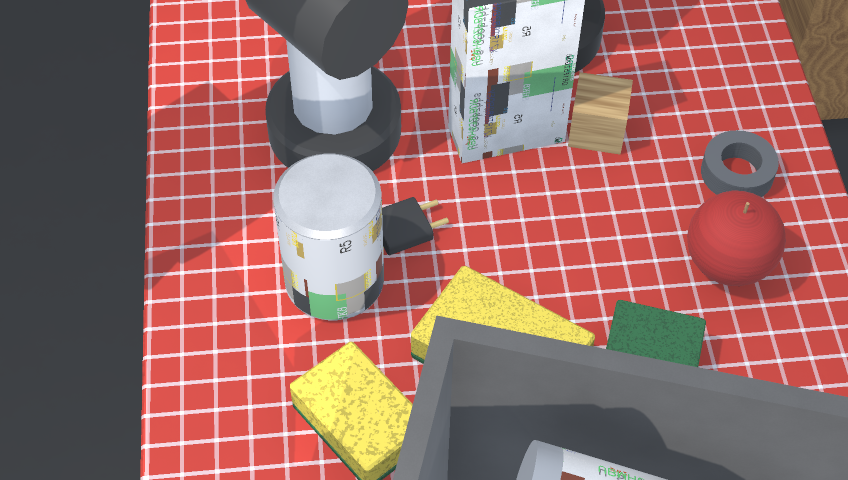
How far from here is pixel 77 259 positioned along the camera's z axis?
6.193 feet

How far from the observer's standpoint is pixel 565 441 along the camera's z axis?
2.613 ft

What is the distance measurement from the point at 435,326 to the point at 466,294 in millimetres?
238

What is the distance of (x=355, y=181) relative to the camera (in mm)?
933

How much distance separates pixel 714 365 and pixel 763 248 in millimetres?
91

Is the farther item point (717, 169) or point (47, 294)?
point (47, 294)

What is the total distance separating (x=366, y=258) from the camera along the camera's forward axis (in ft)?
3.11

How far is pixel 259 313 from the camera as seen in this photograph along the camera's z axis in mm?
1000

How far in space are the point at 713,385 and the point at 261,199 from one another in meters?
0.46

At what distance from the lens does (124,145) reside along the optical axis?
200.6cm

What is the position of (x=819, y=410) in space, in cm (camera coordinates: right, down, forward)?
(20.6, 8.9, 70.8)

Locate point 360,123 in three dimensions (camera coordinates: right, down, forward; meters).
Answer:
(-0.049, -0.091, 1.059)

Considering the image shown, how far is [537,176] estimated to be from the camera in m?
1.08

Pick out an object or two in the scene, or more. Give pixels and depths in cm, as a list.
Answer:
- plug (407,225): 102.9 cm
- can (330,235): 90.9 cm

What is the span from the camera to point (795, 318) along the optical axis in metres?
1.00

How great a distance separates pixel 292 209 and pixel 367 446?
0.17 metres

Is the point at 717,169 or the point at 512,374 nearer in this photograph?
the point at 512,374

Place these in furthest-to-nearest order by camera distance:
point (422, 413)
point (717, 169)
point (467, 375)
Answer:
point (717, 169)
point (467, 375)
point (422, 413)
